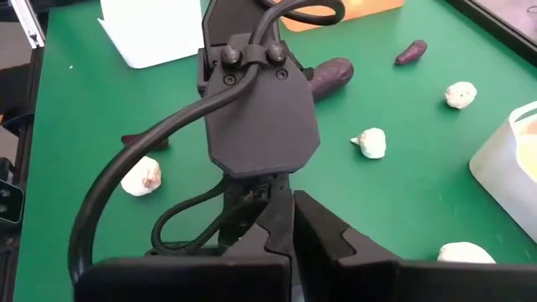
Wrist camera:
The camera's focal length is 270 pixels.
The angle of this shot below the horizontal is 57°.
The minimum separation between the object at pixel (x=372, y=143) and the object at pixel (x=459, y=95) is 12 centimeters.
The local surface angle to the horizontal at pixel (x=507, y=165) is 88°.
